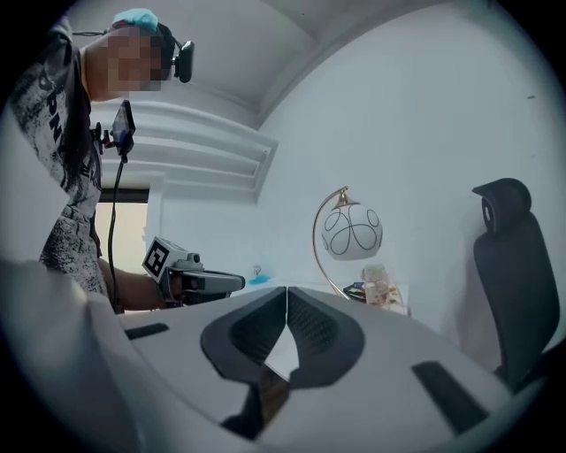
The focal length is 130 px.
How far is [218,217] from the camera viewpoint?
1.138 meters

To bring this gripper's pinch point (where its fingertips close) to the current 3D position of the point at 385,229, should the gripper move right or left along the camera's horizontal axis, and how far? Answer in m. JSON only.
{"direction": "right", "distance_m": 0.512}

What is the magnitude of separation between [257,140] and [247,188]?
518 millimetres

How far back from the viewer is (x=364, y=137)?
0.629m

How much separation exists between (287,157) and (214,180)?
72.6 centimetres

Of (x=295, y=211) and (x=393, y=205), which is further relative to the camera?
(x=295, y=211)

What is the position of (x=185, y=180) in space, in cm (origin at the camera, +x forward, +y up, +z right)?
(97.7, 37.9, -87.5)

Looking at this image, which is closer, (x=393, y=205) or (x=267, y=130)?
(x=393, y=205)

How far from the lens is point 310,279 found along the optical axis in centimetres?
89.6

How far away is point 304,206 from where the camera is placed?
96.1 centimetres

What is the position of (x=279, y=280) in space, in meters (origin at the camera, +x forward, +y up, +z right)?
(1.121, -0.499, -0.057)

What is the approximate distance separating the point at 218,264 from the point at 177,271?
3.255 ft

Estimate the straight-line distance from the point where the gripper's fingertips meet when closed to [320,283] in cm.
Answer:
84.2

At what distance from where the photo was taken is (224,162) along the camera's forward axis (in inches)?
46.31

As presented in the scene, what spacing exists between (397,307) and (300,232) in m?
0.738

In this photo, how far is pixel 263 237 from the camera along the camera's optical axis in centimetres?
130.3

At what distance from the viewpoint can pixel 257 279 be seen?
45.64 inches

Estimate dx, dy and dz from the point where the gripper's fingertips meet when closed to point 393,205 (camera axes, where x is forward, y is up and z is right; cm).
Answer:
(45.0, 14.5, 54.2)

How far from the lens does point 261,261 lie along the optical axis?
4.350ft

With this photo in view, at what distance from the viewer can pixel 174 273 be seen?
175 millimetres

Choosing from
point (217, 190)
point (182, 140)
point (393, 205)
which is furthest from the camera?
point (217, 190)

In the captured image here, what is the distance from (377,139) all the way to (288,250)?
96.6cm

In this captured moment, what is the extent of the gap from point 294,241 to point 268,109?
1724 millimetres

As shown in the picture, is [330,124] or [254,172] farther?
[254,172]

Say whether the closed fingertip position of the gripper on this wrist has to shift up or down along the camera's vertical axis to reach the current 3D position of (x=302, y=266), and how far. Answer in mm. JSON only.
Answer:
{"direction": "down", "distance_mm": 262}

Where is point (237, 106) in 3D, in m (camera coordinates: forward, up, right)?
(1.419, 1.612, -0.657)

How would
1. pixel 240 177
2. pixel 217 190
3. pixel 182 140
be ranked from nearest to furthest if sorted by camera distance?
pixel 182 140 → pixel 217 190 → pixel 240 177
